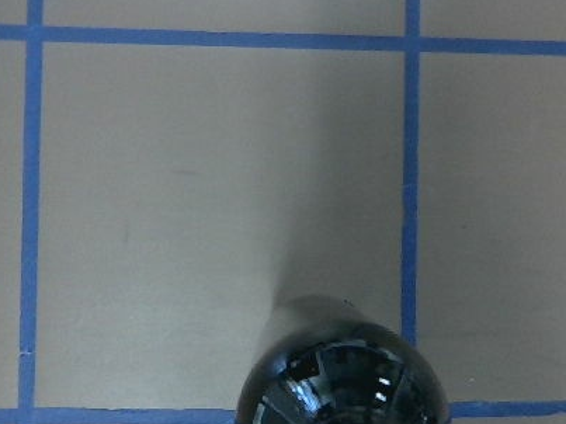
Input: Estimate the camera's range to the surface at (538, 243). Tell me briefly.
Output: It's 42.2 centimetres away.
Input: I'd like to know the distance between the surface at (275, 27) and the surface at (384, 3). Tell me briefly.
Output: approx 7.3 centimetres
Input: Looking at this photo, what's the depth of the surface at (396, 107)? Tell me briefly.
Output: It's roughly 42.4 centimetres from the lens.
Input: Estimate depth: the surface at (478, 113). Tell me briefly.
Output: 42.5 centimetres from the camera.
Input: distance camera the surface at (384, 3)
Tell me briefly.
Output: Depth: 42.8 centimetres.
Input: Report the depth value at the surface at (66, 122). Tell me briefly.
Output: Roughly 42.0 centimetres from the viewpoint.
Input: Give me the range from the camera to the surface at (275, 27). Tell me briefly.
Output: The surface at (275, 27) sits about 42.5 centimetres away.
